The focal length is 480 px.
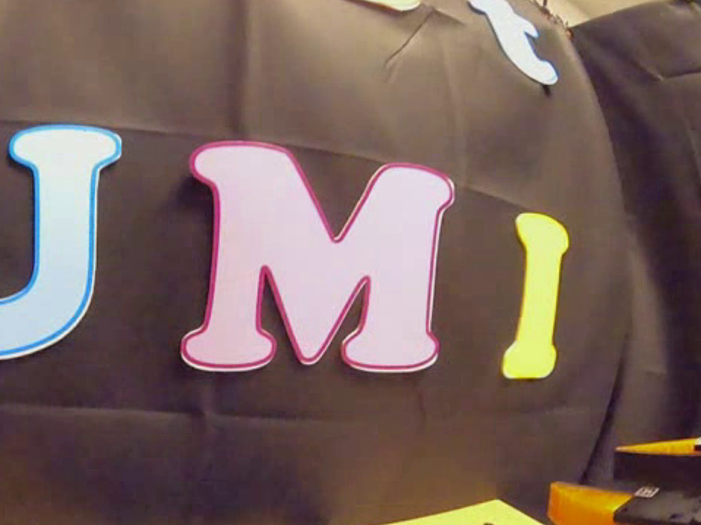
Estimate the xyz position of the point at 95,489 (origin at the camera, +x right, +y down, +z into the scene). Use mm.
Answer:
(-283, 307, 429)

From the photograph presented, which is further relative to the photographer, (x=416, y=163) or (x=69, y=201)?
(x=416, y=163)

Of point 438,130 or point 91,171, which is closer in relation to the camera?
point 91,171

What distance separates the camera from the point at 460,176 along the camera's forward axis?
613 millimetres

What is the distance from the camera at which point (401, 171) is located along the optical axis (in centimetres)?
55.4

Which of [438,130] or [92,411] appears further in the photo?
[438,130]

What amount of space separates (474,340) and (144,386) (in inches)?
17.65

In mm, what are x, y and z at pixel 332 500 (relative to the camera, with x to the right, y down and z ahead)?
(2, 368, 583)

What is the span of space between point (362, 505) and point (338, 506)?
0.132 ft

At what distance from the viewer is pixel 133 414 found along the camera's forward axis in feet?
1.448

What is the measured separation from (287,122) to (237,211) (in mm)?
133

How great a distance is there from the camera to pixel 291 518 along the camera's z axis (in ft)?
1.833

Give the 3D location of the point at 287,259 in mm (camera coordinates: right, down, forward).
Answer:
(-67, -3, 497)

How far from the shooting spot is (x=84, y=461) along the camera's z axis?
42.1cm

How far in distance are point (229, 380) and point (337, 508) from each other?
0.298 meters

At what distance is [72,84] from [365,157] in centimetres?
33.0

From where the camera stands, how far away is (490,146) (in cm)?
64.4

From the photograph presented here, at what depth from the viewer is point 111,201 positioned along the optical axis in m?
0.410

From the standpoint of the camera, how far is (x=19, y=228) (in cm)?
36.7

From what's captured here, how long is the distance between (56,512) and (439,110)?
770 mm

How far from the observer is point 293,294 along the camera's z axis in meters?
0.503
